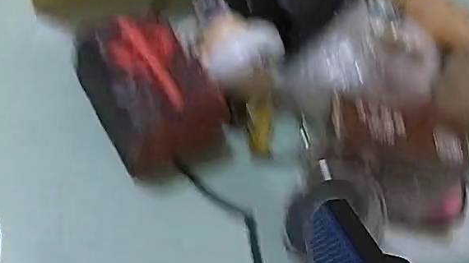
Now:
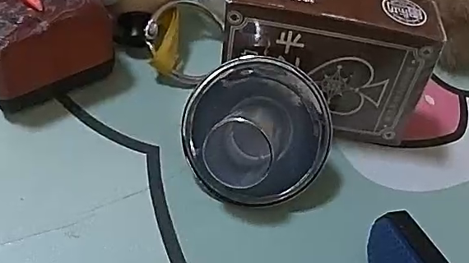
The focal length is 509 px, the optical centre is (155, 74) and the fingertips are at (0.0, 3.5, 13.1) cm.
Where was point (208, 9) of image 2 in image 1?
[295, 99]
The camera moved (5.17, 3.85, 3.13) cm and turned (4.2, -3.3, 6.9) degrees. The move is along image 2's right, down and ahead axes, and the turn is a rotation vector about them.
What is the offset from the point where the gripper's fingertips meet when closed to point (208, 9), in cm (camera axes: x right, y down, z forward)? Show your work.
Match in image 1: (295, 99)
Lens distortion: small
With the camera's turn undone = (295, 99) rotated by (-4.2, 3.3, -6.9) degrees = (332, 118)
Disparity in x = 332 - 208 = 124 px
Pixels from centre = 332 - 155 = 177 px
Depth = (focal length * move right - pixels from centre * move ahead) / disparity = (509 * 5.17 - 177 * 3.13) / 124 = (2631.53 - 554.01) / 124 = 2077.52 / 124 = 16.8 cm
Right of the camera = (x - centre x) * depth / focal length = (208 - 155) * 16.8 / 509 = 1.7 cm
Down from the camera = (y - centre y) * depth / focal length = (9 - 74) * 16.8 / 509 = -2.1 cm
From the fingertips = (right, down, depth) - fingertips = (1.7, -2.1, 16.8) - (0.0, 3.5, 13.1) = (1.7, -5.6, 3.7) cm
Is that point where the fingertips would close? no
